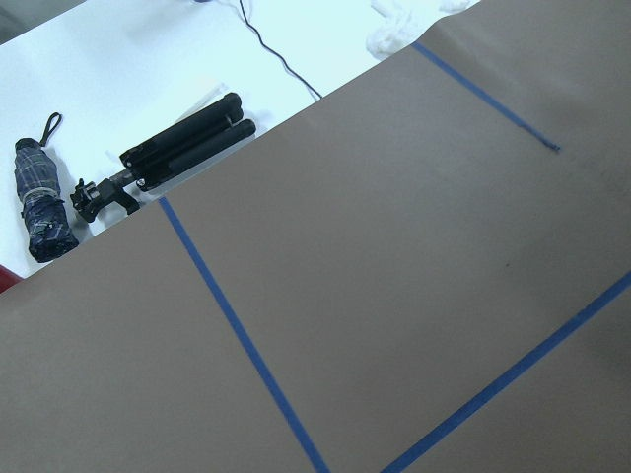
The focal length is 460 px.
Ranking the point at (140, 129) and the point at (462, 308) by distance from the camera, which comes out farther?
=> The point at (140, 129).
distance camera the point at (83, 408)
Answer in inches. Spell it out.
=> Eighteen inches.
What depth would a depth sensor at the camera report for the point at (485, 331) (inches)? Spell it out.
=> Seventeen inches.
